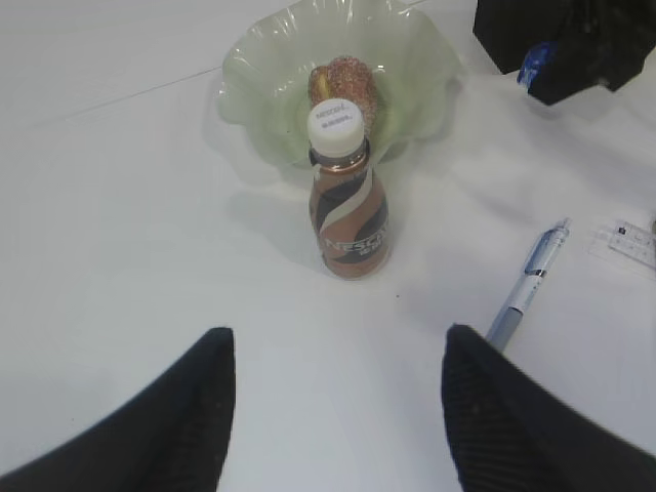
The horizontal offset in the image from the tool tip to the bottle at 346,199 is 0.8 cm to the right.
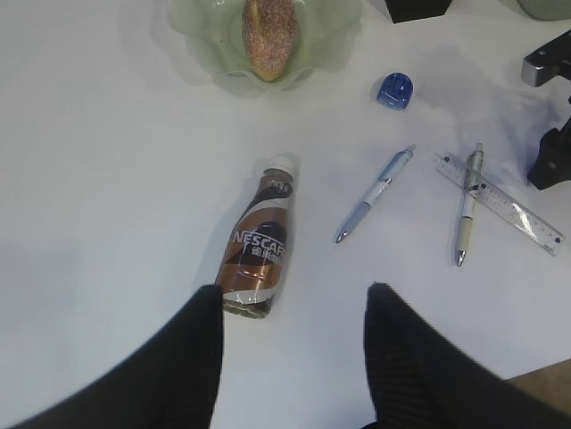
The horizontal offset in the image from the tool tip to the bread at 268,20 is 2.4 cm to the left.
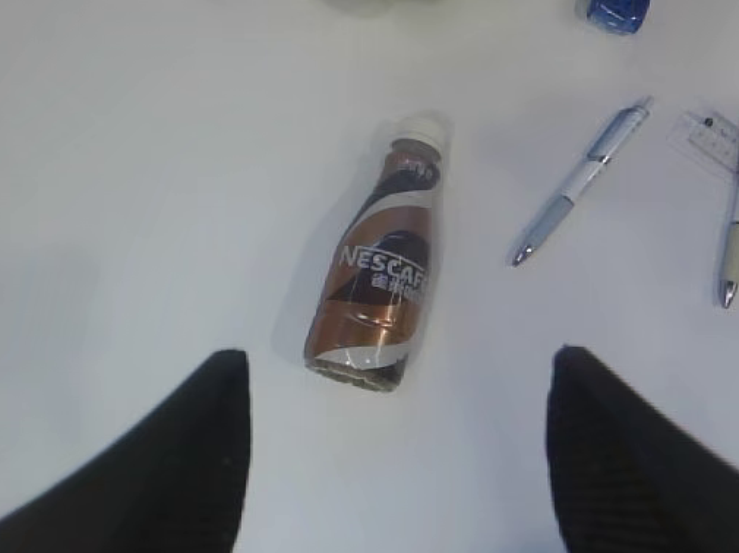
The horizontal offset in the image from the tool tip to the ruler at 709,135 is 20.8 cm to the right.
